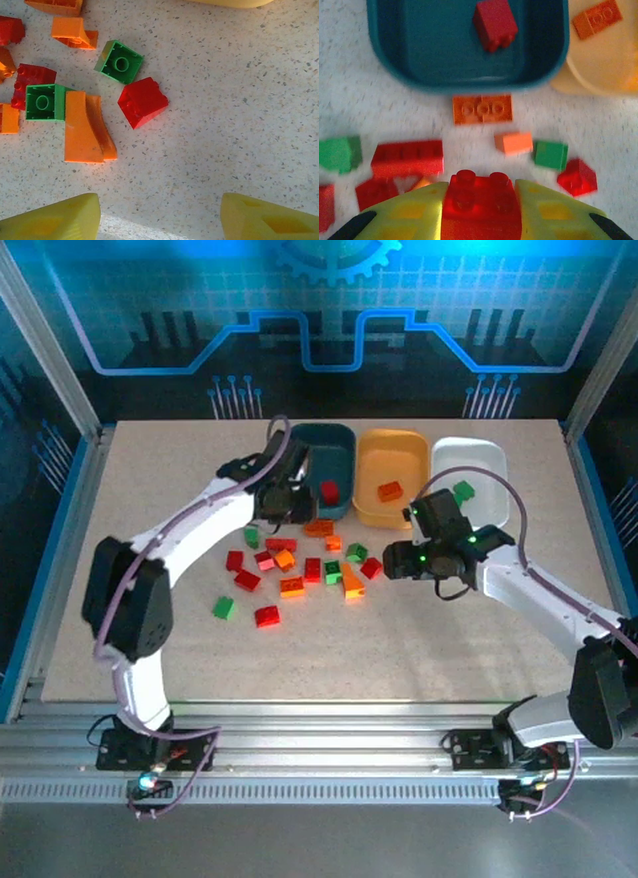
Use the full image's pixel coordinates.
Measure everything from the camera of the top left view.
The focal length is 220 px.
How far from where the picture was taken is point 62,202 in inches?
3.13

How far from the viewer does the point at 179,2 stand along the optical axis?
21.4 cm

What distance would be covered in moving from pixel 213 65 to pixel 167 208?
0.455 ft

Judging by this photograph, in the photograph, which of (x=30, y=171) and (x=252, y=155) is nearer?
(x=252, y=155)

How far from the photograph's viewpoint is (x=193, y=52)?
208 mm

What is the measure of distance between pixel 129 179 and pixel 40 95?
116 millimetres

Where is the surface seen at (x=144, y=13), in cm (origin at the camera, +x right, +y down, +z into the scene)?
(-1.5, -10.6, 22.1)

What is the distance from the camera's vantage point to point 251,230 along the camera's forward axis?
0.215 ft

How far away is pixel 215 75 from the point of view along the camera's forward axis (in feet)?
0.666

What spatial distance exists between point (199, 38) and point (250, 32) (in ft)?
0.149

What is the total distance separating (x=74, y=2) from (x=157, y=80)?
112 millimetres

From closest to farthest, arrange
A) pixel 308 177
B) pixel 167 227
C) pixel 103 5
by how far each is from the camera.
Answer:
pixel 308 177 → pixel 167 227 → pixel 103 5

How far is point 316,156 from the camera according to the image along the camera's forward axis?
0.598 ft

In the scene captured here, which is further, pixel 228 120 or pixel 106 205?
pixel 106 205

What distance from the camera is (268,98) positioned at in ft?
0.632

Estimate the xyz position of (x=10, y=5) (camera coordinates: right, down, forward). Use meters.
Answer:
(-0.176, -0.135, 0.257)

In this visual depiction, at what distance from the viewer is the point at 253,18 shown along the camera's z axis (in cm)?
19.9
